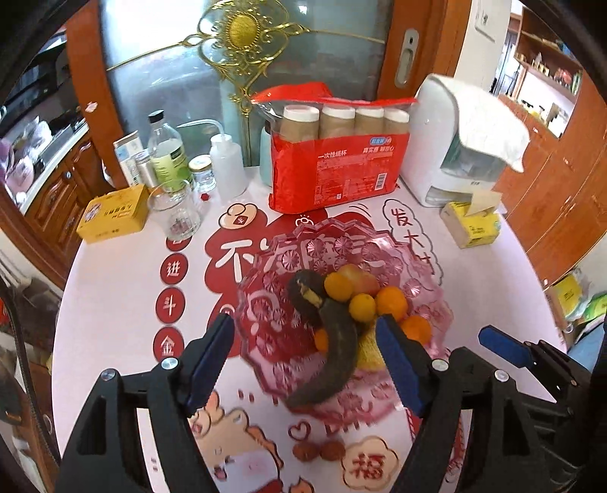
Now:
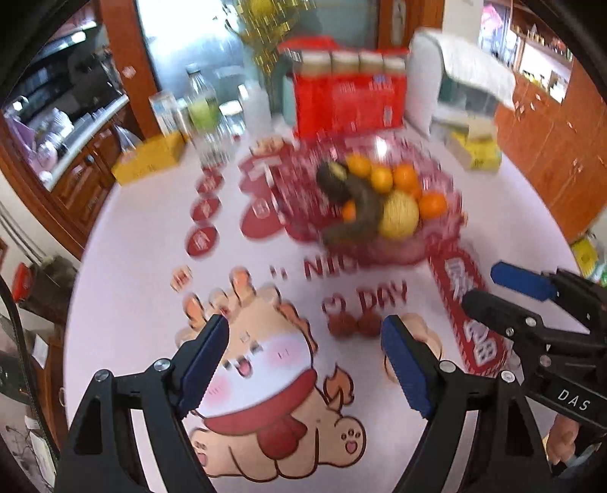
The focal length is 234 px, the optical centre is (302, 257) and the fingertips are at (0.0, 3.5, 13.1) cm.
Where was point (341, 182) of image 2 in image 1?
[316, 310]
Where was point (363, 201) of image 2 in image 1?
[337, 342]
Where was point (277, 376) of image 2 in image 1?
[249, 481]
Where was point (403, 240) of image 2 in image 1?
[377, 369]
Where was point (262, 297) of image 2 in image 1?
[231, 419]
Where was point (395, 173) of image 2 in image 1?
[378, 298]
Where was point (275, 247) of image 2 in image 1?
[242, 366]
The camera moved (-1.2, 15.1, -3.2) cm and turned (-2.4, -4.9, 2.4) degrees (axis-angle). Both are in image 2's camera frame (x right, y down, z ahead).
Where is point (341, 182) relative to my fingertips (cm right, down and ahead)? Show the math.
Match in image 1: (316, 310)
Lens distortion: small
Without the rotation = (316, 310) rotated by (2.4, 4.9, -2.4) degrees = (338, 299)
Parallax in y = 299 − 182 = 117 px
Pixels from centre = 299 − 257 = 42 px
Depth = (focal length × move down − pixels from centre × move ahead) ÷ parallax = (234 × 15.1 − 42 × (-3.2)) ÷ 117 = (3533.4 − (-134.4)) ÷ 117 = 3667.8 ÷ 117 = 31.3 cm
Right of the camera ≈ 5.5 cm
Down from the camera ≈ -10.4 cm
From the fingertips = (right, down, depth) − fingertips = (5.5, -10.4, 31.3) − (0.0, 3.5, 13.1) = (5.5, -13.9, 18.2) cm
Would closing now pinch that exact spot? no
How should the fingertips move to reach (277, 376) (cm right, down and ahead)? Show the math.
Match in image 1: (249, 481)
Lens distortion: too large to triangulate
Depth ≈ 23.6 cm
Right of the camera ≈ -2.7 cm
Down from the camera ≈ 13.3 cm
From the fingertips = (right, down, depth) − fingertips = (-2.7, 13.3, 23.6) − (0.0, 3.5, 13.1) = (-2.7, 9.8, 10.5) cm
Would closing now pinch that exact spot? no
